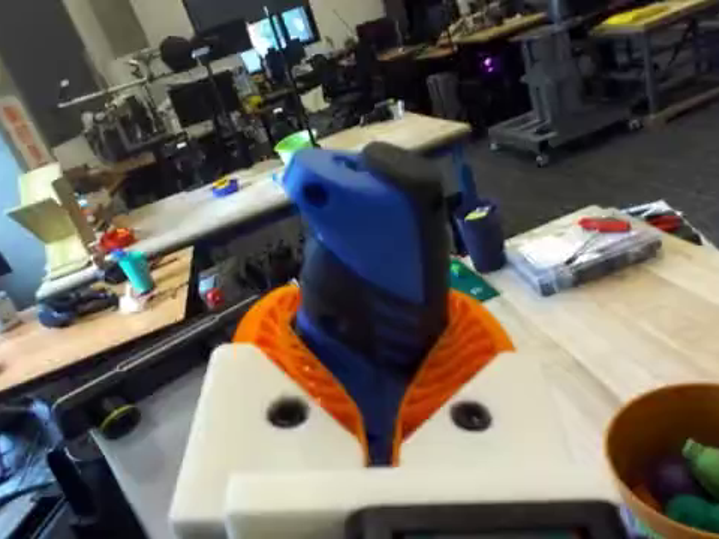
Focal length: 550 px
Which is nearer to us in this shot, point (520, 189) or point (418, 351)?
Point (418, 351).

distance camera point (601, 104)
About 13.2 feet.

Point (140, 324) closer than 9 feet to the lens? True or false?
True.

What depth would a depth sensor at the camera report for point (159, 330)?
About 4.6 feet.

